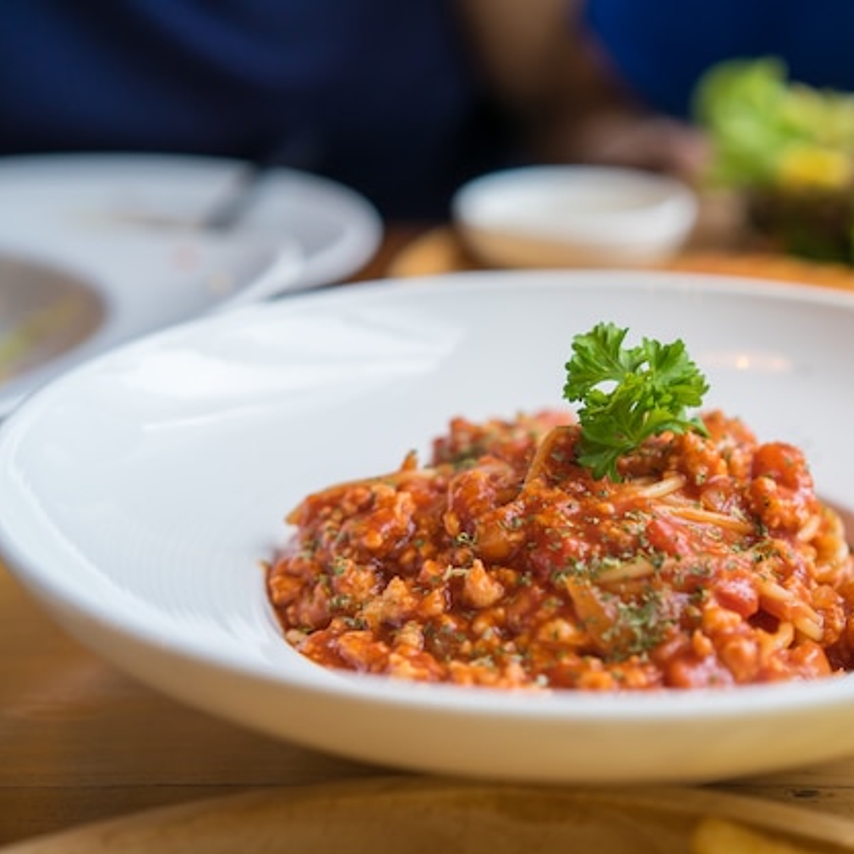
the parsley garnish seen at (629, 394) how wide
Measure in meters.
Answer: 0.027 m.
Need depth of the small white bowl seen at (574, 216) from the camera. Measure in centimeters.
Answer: 74.4 cm.
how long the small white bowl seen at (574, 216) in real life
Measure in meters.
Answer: 0.091 m.
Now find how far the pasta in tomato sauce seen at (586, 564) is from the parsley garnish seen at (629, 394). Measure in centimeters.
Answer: 4.1 cm.
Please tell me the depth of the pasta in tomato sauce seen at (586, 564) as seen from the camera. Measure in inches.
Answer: 15.2 in.
